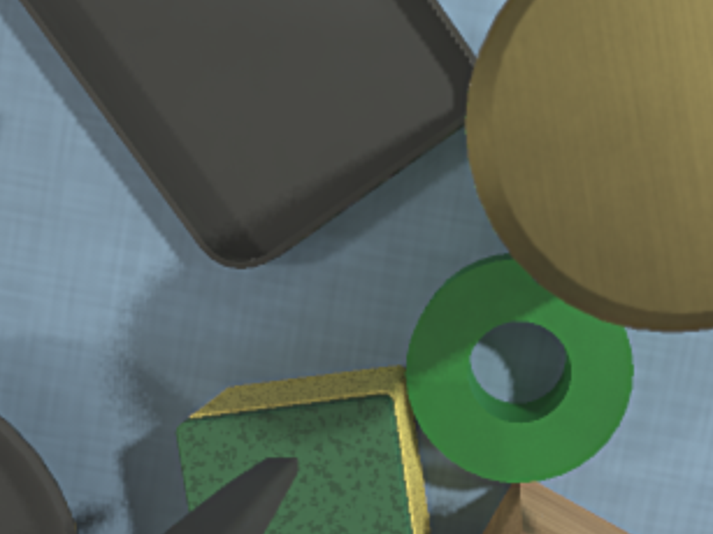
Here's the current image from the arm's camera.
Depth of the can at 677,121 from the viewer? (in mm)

Around 94 millimeters

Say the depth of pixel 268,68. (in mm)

Around 227 millimeters

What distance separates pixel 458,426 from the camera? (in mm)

Around 213 millimeters

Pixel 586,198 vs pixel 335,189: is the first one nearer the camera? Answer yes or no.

Yes

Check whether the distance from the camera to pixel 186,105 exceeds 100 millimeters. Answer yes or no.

Yes

